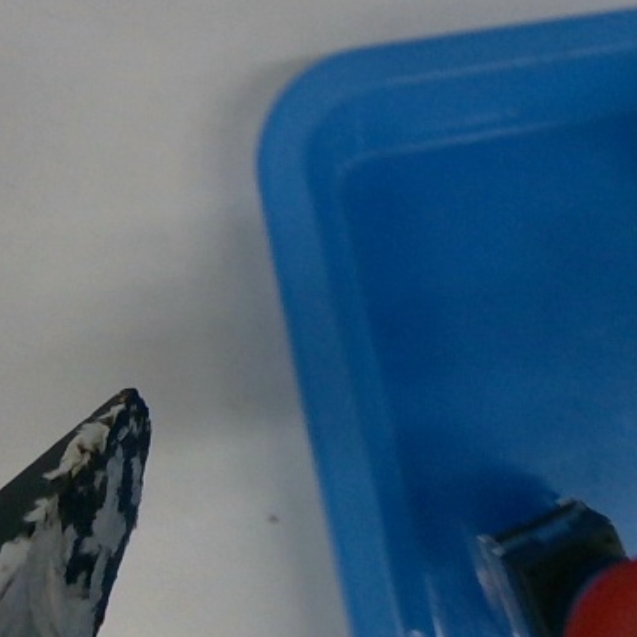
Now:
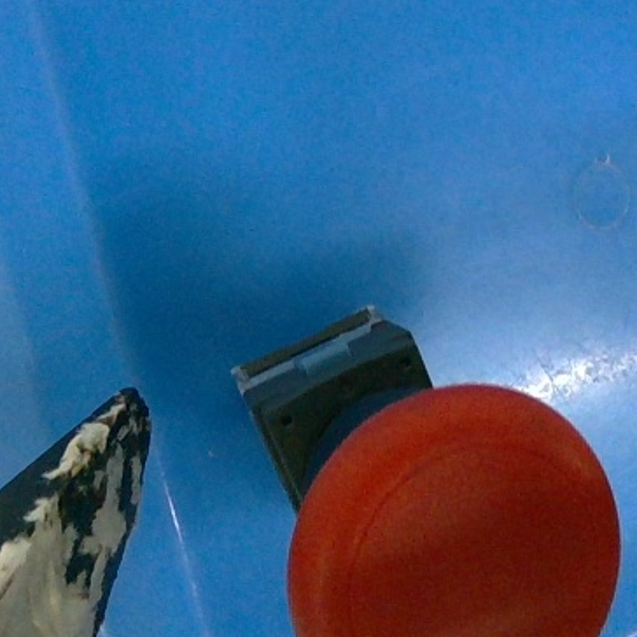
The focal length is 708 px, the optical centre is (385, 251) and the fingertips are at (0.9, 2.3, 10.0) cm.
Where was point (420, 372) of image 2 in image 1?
[618, 546]
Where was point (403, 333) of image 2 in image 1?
[603, 518]
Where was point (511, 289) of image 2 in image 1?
out of view
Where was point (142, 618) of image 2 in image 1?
out of view
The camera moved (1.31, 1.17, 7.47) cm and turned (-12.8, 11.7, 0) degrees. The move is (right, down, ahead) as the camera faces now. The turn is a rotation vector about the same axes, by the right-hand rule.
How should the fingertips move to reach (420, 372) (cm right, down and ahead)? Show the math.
In image 1: (618, 546)
Lens distortion: small, but the shift is too small to rely on once the turn is undone
Estimated depth ~ 11.1 cm
Right of the camera = (x - centre x) * depth / focal length = (420 - 385) * 11.1 / 708 = 0.5 cm
Down from the camera = (y - centre y) * depth / focal length = (372 - 251) * 11.1 / 708 = 1.9 cm
Offset = (right, down, depth) - fingertips = (0.5, 1.9, 11.1) - (0.9, 2.3, 10.0) = (-0.4, -0.4, 1.1) cm
Would closing now pinch that exact spot? maybe
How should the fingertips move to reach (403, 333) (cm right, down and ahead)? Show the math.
In image 1: (603, 518)
Lens distortion: too large to triangulate
Estimated depth ~ 11.3 cm
Right of the camera = (x - centre x) * depth / focal length = (403 - 385) * 11.3 / 708 = 0.3 cm
Down from the camera = (y - centre y) * depth / focal length = (333 - 251) * 11.3 / 708 = 1.3 cm
Offset = (right, down, depth) - fingertips = (0.3, 1.3, 11.3) - (0.9, 2.3, 10.0) = (-0.6, -1.0, 1.3) cm
Would closing now pinch that exact spot? no
